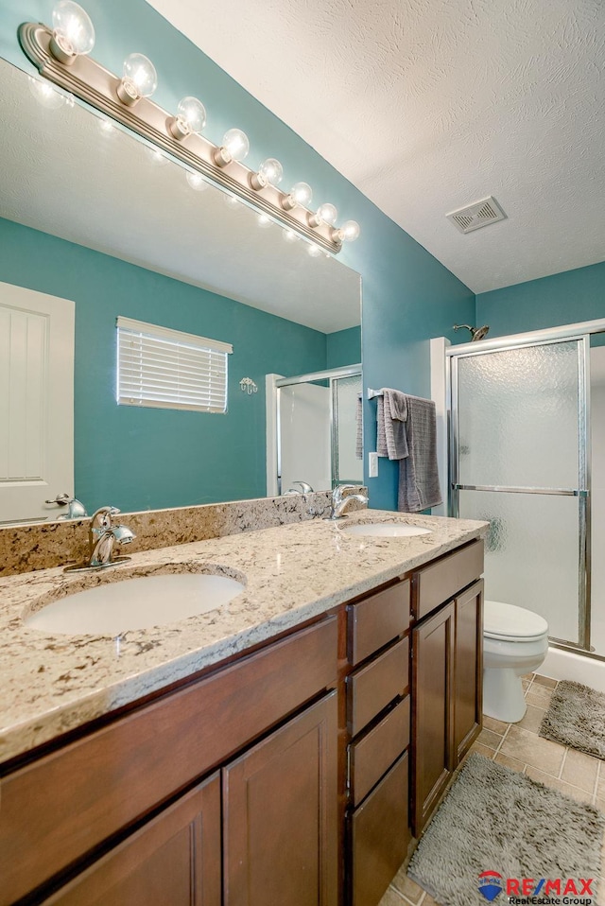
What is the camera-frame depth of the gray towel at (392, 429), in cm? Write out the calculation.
Edges: (392, 389), (392, 460)
Physical size parallel to the image plane: about 34.6 cm
Apparent size = 460 - 389 = 71 px
Focal length: about 390 px
Depth = focal length * physical size / apparent size = 390 * 34.6 / 71 = 190.1 cm
